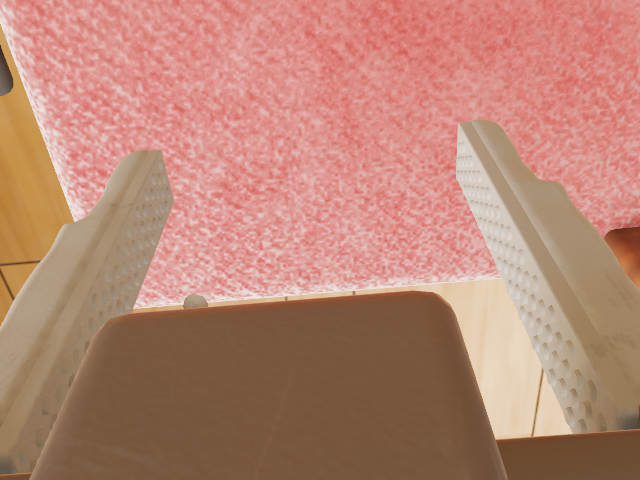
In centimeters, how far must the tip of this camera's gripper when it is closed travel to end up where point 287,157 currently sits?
25.3

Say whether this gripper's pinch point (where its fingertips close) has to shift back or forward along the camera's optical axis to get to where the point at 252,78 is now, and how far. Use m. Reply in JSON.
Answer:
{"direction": "forward", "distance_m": 0.219}

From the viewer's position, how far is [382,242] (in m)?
0.458

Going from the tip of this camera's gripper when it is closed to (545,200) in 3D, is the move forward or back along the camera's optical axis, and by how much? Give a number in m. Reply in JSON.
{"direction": "back", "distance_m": 0.045}

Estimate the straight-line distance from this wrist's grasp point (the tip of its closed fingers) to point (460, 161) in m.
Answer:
0.041

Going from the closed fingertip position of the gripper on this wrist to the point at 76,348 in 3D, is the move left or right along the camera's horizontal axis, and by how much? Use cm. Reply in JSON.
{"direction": "left", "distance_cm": 4.0}

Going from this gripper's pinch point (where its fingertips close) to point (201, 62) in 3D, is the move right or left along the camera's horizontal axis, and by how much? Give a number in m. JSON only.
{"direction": "left", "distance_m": 0.073}

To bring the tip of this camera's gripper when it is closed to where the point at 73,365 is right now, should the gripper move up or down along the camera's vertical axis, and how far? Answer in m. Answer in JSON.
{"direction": "down", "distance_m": 0.043}

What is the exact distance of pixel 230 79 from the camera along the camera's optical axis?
38.6 cm

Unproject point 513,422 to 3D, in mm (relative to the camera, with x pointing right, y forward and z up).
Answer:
(442, 1359, -417)

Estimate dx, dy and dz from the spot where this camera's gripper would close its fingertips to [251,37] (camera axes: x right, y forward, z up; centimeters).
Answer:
(-4.0, 20.4, 10.5)

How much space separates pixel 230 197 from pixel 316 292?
113 millimetres

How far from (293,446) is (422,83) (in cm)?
37.6

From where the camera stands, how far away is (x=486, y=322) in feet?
3.911

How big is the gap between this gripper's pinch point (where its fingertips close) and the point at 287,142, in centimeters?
24.9

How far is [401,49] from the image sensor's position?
1.238 feet

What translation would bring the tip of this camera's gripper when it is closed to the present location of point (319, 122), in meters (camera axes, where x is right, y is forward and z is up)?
(0.002, 0.236, 0.058)

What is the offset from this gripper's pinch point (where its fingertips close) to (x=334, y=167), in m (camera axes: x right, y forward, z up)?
(0.013, 0.255, 0.030)

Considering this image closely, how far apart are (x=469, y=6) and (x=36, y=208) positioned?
89.2 cm

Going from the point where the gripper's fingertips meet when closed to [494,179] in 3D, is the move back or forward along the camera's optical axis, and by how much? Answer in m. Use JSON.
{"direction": "back", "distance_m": 0.035}
